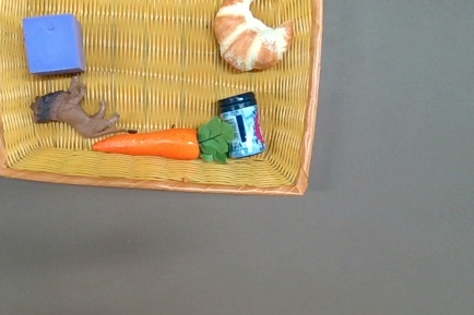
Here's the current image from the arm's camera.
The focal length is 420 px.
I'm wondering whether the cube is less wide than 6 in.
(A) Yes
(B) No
A
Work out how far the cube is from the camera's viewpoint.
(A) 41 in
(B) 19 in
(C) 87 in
B
